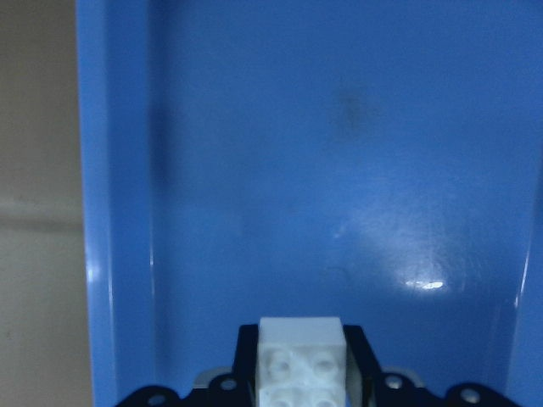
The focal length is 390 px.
The point at (64, 103) lies at roughly 22.2cm from the camera.
In this image, the depth of the point at (517, 256) is roughly 23.0cm.
From the lens, the point at (63, 167) is about 22.9cm away.
